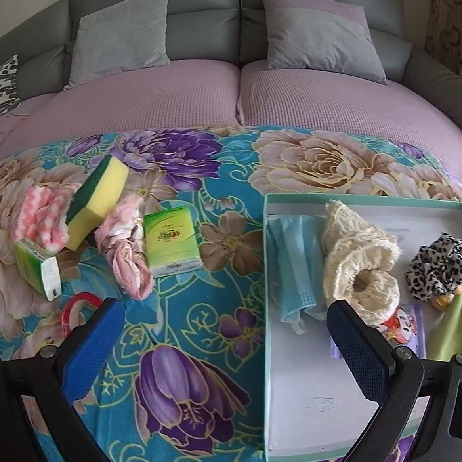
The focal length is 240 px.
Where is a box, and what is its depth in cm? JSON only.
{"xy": [169, 230], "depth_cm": 22.1}
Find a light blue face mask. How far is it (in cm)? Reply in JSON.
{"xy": [294, 270], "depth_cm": 17.6}
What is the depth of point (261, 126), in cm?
37.7
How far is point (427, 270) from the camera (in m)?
0.160
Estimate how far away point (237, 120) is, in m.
0.463
